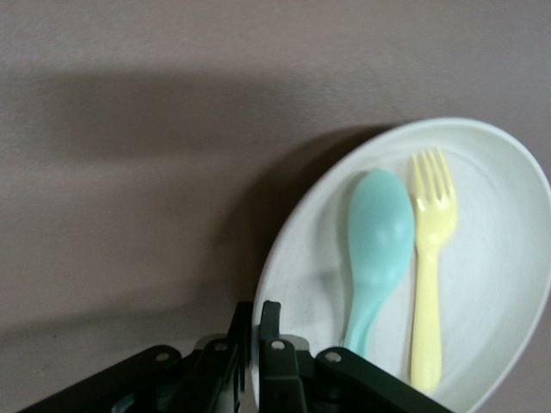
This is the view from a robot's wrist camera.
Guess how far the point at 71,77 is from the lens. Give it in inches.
Roughly 4.3 inches.
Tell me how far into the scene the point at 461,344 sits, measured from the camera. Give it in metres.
About 0.219 metres from the camera.
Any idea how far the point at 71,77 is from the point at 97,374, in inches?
Estimated: 3.8 inches.
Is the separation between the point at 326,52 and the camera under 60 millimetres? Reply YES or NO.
NO
